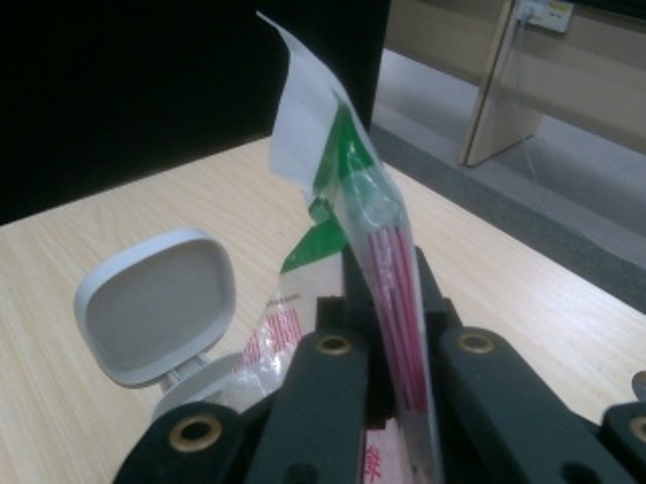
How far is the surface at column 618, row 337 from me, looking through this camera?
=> 394 millimeters
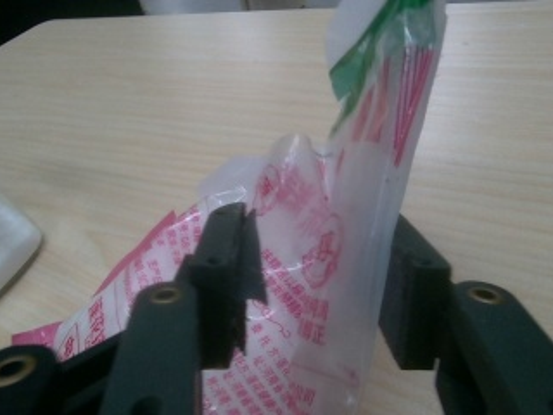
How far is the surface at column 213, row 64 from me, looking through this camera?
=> 364 millimeters
